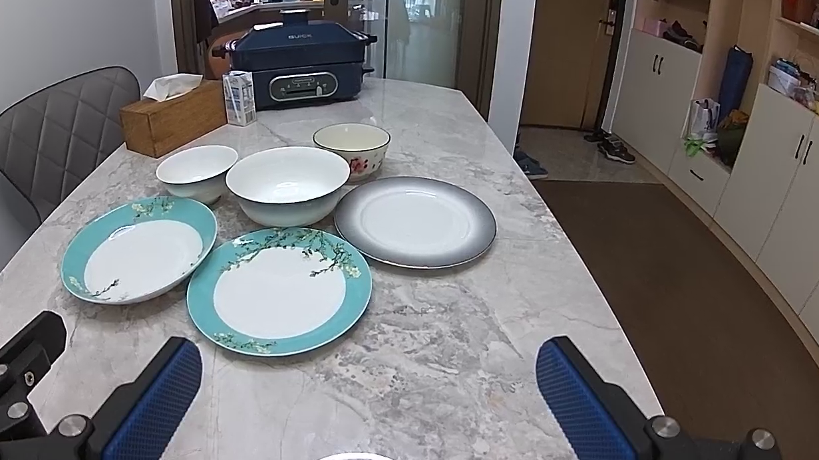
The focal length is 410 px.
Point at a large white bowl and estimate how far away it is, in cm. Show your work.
Pixel: (290, 186)
Endpoints: (230, 190), (345, 182)
Apparent size = √((345 - 230)² + (190 - 182)²) = 115 px
Physical size ≈ 14.8 cm
Distance from the camera = focal length · physical size / apparent size = 410 · 14.8 / 115 = 52.8 cm
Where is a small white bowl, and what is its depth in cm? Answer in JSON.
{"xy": [360, 150], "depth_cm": 56.0}
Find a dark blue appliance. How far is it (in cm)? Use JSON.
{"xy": [301, 60], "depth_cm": 85.4}
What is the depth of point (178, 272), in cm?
43.3
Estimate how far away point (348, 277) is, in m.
0.42
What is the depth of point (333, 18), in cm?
181.1
